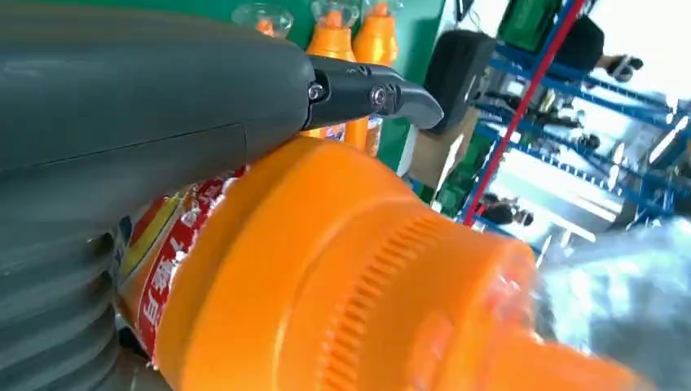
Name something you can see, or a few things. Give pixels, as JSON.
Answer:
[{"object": "bottle", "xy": [342, 278]}]

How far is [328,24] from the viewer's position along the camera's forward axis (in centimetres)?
43.2
